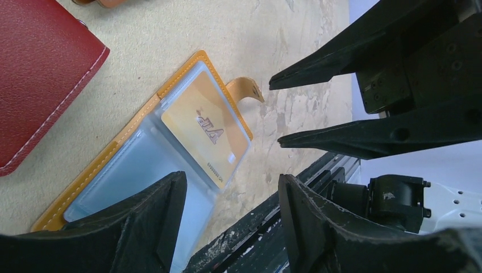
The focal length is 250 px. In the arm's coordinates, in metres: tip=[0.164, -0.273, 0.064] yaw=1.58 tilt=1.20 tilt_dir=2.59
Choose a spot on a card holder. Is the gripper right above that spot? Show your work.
Card holder: pixel (188, 135)
Where the gripper would land: (172, 173)
Error right in the image ~ 0.003 m
Error up in the image ~ 0.028 m
Image right, in the arm's axes = (cos(yaw), sin(yaw)) = (cos(1.58), sin(1.58)) = (-0.009, 1.000)
Image up, in the arm's axes = (-sin(yaw), cos(yaw)) = (-1.000, -0.009)
Move = error right * image right + error up * image up = 0.003 * (-0.009, 1.000) + 0.028 * (-1.000, -0.009) = (-0.028, 0.003) m
Target = tip + move = (0.164, -0.273) + (-0.028, 0.003) = (0.136, -0.270) m
Distance to move = sqrt((-0.028)**2 + 0.003**2) = 0.028 m
Lined up (within 0.02 m)? 0.028 >= 0.02, so no
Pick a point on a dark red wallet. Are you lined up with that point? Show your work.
Dark red wallet: pixel (54, 54)
Where the gripper would land: (172, 173)
Error right in the image ~ -0.082 m
Error up in the image ~ 0.056 m
Image right, in the arm's axes = (cos(yaw), sin(yaw)) = (cos(1.58), sin(1.58)) = (-0.009, 1.000)
Image up, in the arm's axes = (-sin(yaw), cos(yaw)) = (-1.000, -0.009)
Move = error right * image right + error up * image up = -0.082 * (-0.009, 1.000) + 0.056 * (-1.000, -0.009) = (-0.055, -0.083) m
Target = tip + move = (0.164, -0.273) + (-0.055, -0.083) = (0.109, -0.356) m
Distance to move = sqrt((-0.055)**2 + (-0.083)**2) = 0.100 m
Lined up (within 0.02 m)? 0.100 >= 0.02, so no
